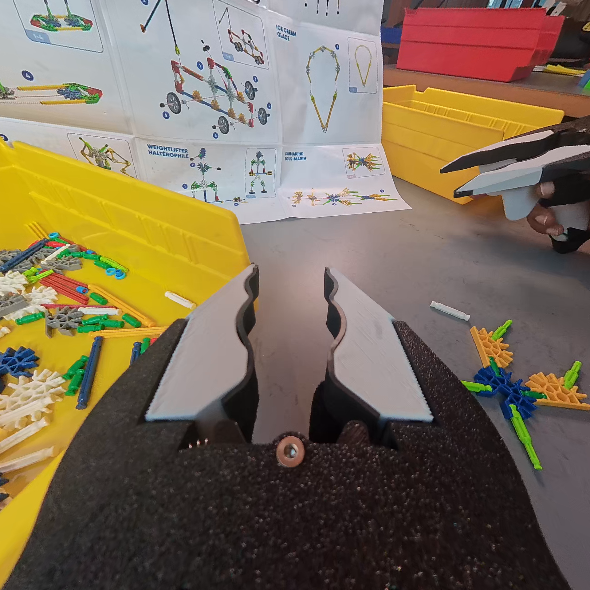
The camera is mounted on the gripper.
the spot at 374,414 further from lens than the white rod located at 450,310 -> No.
